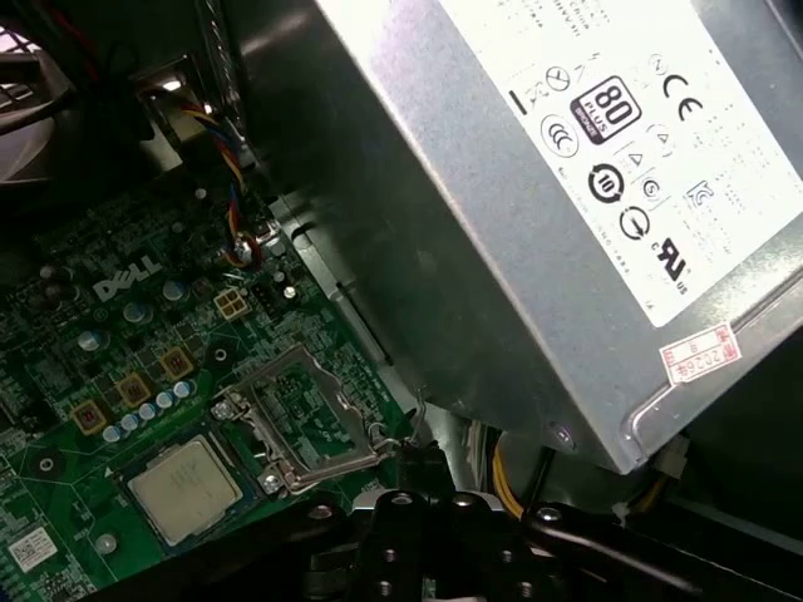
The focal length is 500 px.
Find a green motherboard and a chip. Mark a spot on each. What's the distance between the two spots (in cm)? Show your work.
Green motherboard: at (152, 354), depth ~ 19.9 cm
Chip: at (177, 363), depth ~ 19.4 cm
Difference in the image plane ~ 1.2 cm
Depth difference = 19.9 - 19.4 = 0.5 cm
Straight-line distance = sqrt(difference in the image plane**2 + depth difference**2) = sqrt(1.2**2 + 0.5**2) = 1.3 cm
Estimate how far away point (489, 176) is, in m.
0.080
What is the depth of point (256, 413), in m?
0.204
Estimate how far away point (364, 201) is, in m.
0.117
